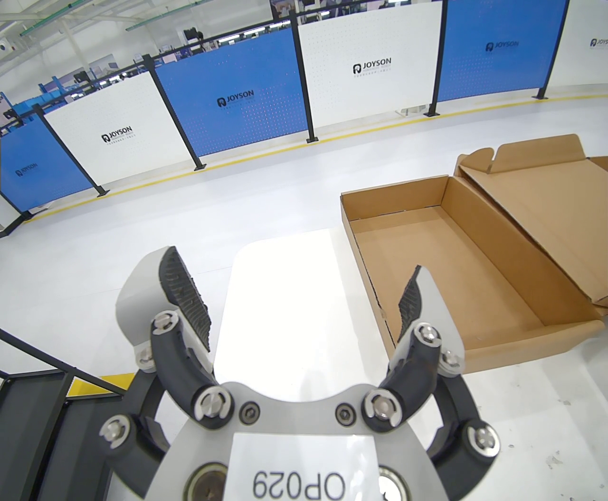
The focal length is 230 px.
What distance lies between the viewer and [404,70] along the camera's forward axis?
2.104 m

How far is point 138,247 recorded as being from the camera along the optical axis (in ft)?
5.788

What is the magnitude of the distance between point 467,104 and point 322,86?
1.647 m

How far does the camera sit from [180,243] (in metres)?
1.702

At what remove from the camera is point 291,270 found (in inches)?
15.60

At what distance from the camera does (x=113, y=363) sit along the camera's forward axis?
3.859ft

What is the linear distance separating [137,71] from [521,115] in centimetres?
376.0

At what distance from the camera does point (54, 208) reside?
264.5 centimetres

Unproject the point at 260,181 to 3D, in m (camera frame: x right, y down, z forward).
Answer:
(-0.303, -0.670, 2.086)

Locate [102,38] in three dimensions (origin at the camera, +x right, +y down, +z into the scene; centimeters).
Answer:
(-238.5, -270.5, 251.5)

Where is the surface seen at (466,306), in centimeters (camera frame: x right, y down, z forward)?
(23.5, 7.1, 29.9)

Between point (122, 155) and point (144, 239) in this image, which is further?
point (122, 155)

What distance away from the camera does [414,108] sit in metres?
2.429

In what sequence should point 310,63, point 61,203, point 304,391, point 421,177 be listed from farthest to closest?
1. point 61,203
2. point 310,63
3. point 421,177
4. point 304,391

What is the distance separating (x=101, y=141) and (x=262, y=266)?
2.885 m

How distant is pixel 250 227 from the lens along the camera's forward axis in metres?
1.659

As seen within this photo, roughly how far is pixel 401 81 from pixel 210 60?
183.1 cm

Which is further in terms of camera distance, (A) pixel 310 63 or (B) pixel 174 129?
(B) pixel 174 129

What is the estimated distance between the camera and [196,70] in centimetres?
194.7

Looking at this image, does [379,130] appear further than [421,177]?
Yes

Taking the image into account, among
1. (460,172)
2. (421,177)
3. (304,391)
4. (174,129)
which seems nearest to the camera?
(304,391)

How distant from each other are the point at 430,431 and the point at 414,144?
7.734ft

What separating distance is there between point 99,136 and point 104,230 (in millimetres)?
1013
